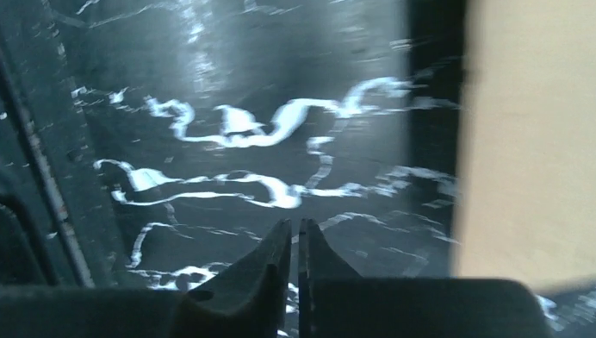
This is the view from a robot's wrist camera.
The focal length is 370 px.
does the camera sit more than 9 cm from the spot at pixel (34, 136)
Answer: yes
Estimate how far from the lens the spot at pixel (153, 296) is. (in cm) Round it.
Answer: 3 cm
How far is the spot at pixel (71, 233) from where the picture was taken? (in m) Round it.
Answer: 0.23 m
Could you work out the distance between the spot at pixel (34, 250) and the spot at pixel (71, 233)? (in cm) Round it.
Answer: 3 cm
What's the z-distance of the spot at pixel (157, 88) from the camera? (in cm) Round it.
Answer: 19 cm
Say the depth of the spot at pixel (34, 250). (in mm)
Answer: 228 mm
